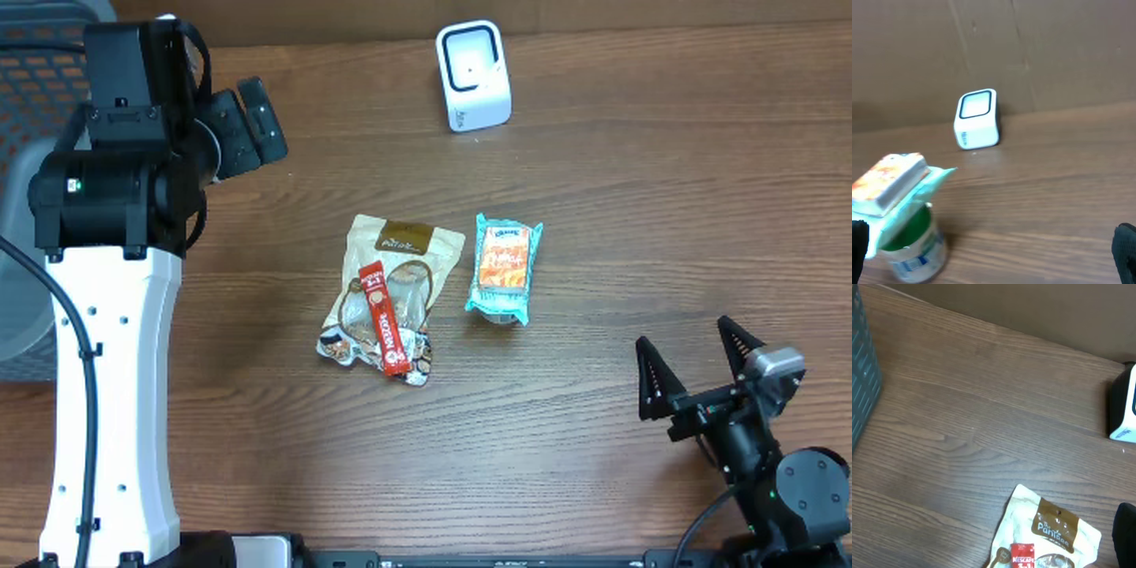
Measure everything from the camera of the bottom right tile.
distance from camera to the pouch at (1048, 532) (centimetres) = 38.8
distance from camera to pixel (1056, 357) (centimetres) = 51.8
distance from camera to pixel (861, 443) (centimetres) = 40.9
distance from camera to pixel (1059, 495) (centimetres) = 43.3
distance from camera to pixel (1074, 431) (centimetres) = 47.4
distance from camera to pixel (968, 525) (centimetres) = 39.7
